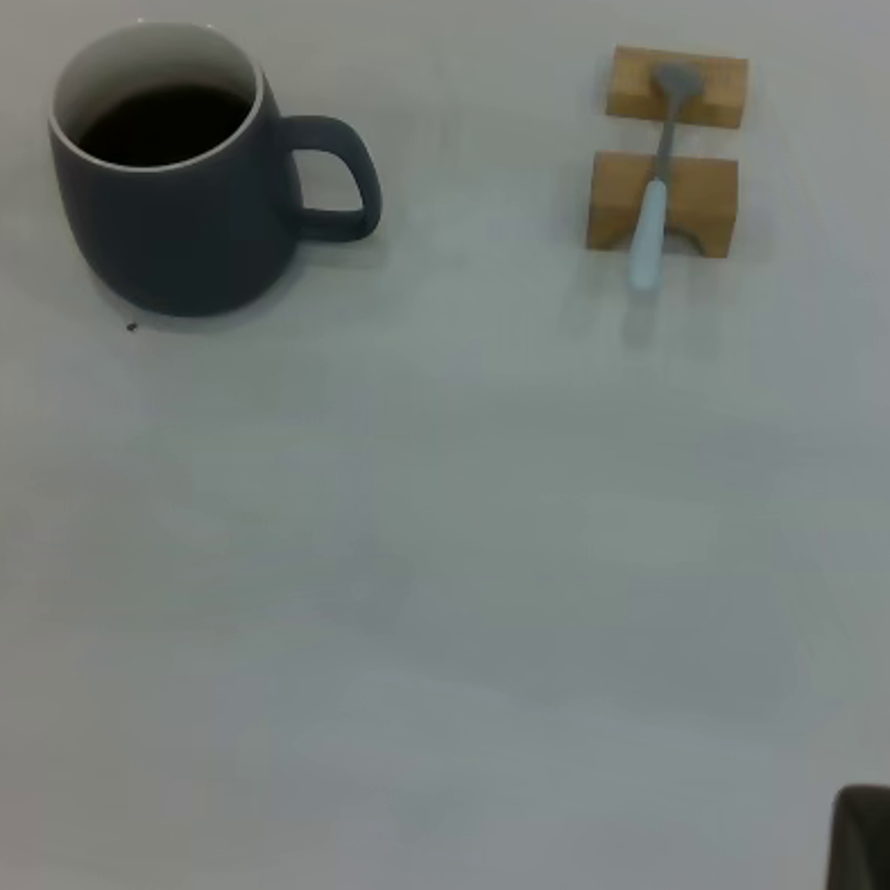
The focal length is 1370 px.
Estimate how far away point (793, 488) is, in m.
0.525
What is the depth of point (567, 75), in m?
0.635
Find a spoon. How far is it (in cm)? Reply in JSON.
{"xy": [657, 198], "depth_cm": 54.7}
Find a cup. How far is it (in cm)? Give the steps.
Pixel: (186, 198)
Endpoints: (70, 229), (279, 111)
Size in pixels = √((279 − 70)² + (229 − 111)²) = 240 px
Real size ≈ 9.5 cm
Distance = focal length × real size / size in pixels = 1370 × 9.5 / 240 = 54.2 cm
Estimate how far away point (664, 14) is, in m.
0.655
